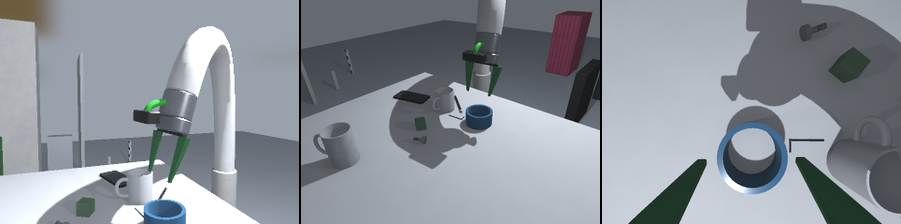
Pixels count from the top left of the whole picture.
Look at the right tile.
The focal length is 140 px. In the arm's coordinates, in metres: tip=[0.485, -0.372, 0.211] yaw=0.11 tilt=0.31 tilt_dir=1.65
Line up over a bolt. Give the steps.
Bolt: at (809, 31)
Where the gripper would land: (750, 139)
Error right in the picture ≈ 0.095 m
Error up in the picture ≈ 0.168 m
Picture right, in the arm's axes = (cos(yaw), sin(yaw)) = (cos(0.11), sin(0.11)) = (0.994, 0.110)
Picture up, in the arm's axes = (-sin(yaw), cos(yaw)) = (-0.110, 0.994)
Move = error right × picture right + error up × picture up = 0.095 × (0.994, 0.110) + 0.168 × (-0.110, 0.994) = (0.076, 0.177) m
Target = tip + move = (0.485, -0.372) + (0.076, 0.177) = (0.561, -0.195) m
Distance to move = √(0.076² + 0.177²) = 0.193 m
Already lined up (within 0.02 m)? 0.193 ≥ 0.02, so no
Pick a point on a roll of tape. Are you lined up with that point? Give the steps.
Roll of tape: at (756, 179)
Where the gripper would land: (750, 139)
Error right in the picture ≈ 0.008 m
Error up in the picture ≈ -0.054 m
Picture right, in the arm's axes = (cos(yaw), sin(yaw)) = (cos(0.11), sin(0.11)) = (0.994, 0.110)
Picture up, in the arm's axes = (-sin(yaw), cos(yaw)) = (-0.110, 0.994)
Move = error right × picture right + error up × picture up = 0.008 × (0.994, 0.110) + (-0.054) × (-0.110, 0.994) = (0.014, -0.053) m
Target = tip + move = (0.485, -0.372) + (0.014, -0.053) = (0.499, -0.425) m
Distance to move = √(0.014² + (-0.053)²) = 0.055 m
Lined up (within 0.02 m)? 0.055 ≥ 0.02, so no
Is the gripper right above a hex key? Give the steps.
Hex key: at (802, 140)
Where the gripper would land: (750, 139)
Error right in the picture ≈ 0.084 m
Error up in the picture ≈ -0.003 m
Picture right, in the arm's axes = (cos(yaw), sin(yaw)) = (cos(0.11), sin(0.11)) = (0.994, 0.110)
Picture up, in the arm's axes = (-sin(yaw), cos(yaw)) = (-0.110, 0.994)
Move = error right × picture right + error up × picture up = 0.084 × (0.994, 0.110) + (-0.003) × (-0.110, 0.994) = (0.084, 0.006) m
Target = tip + move = (0.485, -0.372) + (0.084, 0.006) = (0.569, -0.366) m
Distance to move = √(0.084² + 0.006²) = 0.084 m
Lined up (within 0.02 m)? 0.084 ≥ 0.02, so no
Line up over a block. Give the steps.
Block: at (850, 65)
Where the gripper would land: (750, 139)
Error right in the picture ≈ 0.148 m
Error up in the picture ≈ 0.108 m
Picture right, in the arm's axes = (cos(yaw), sin(yaw)) = (cos(0.11), sin(0.11)) = (0.994, 0.110)
Picture up, in the arm's axes = (-sin(yaw), cos(yaw)) = (-0.110, 0.994)
Move = error right × picture right + error up × picture up = 0.148 × (0.994, 0.110) + 0.108 × (-0.110, 0.994) = (0.135, 0.124) m
Target = tip + move = (0.485, -0.372) + (0.135, 0.124) = (0.620, -0.248) m
Distance to move = √(0.135² + 0.124²) = 0.183 m
Already lined up (within 0.02 m)? 0.183 ≥ 0.02, so no
